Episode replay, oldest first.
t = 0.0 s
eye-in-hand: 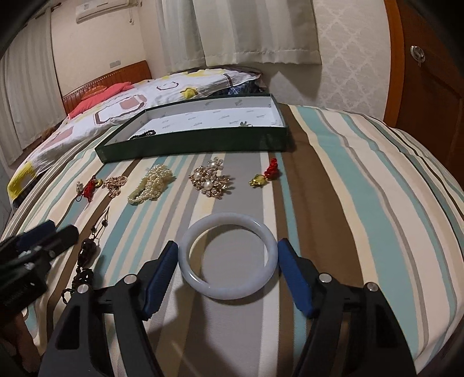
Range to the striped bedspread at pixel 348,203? 0.146 m
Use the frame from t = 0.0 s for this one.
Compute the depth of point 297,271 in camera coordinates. 0.081 m
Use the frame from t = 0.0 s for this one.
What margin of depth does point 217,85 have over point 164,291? 0.684 m
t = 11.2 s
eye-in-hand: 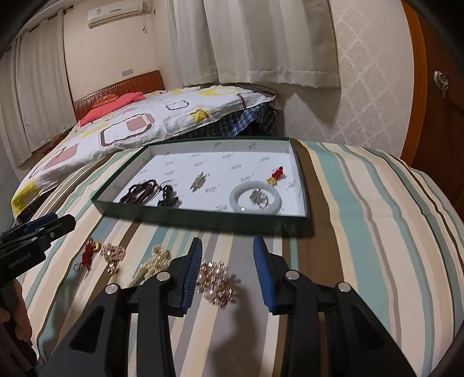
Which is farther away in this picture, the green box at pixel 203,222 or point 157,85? point 157,85
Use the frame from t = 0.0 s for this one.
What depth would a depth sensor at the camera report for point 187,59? 1.040 m
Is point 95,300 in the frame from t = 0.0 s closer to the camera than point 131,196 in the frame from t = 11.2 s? yep
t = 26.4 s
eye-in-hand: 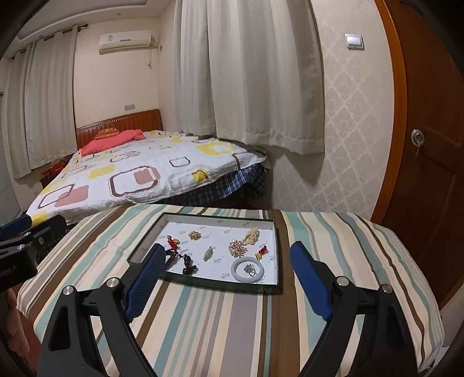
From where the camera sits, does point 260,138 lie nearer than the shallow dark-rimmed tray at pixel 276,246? nope
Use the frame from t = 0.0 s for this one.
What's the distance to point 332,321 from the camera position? 0.045 m
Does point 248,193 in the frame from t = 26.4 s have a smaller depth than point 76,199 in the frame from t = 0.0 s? nope
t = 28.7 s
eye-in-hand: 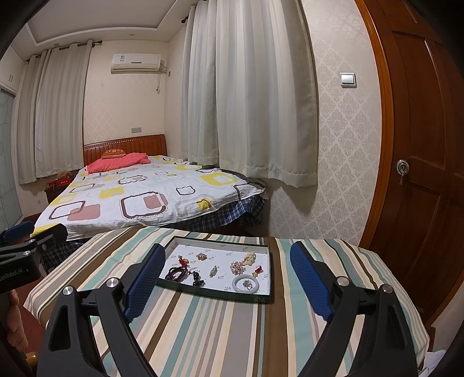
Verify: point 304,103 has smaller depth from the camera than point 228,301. nope
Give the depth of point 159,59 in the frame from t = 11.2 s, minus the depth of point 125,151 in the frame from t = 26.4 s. 0.488 m
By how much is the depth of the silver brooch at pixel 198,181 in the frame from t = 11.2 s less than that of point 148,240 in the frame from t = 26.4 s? 0.137 m
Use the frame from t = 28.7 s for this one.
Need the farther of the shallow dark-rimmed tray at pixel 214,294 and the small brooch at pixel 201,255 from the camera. the small brooch
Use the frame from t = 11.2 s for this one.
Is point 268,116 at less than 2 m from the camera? yep
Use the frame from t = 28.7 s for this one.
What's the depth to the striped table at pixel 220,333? 0.293 m
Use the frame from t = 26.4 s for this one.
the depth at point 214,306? 0.290 m
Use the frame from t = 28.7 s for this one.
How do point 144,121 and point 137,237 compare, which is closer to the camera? point 137,237
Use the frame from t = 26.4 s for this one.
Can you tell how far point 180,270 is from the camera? 0.369 m
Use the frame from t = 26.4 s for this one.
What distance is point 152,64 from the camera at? 2.053 m
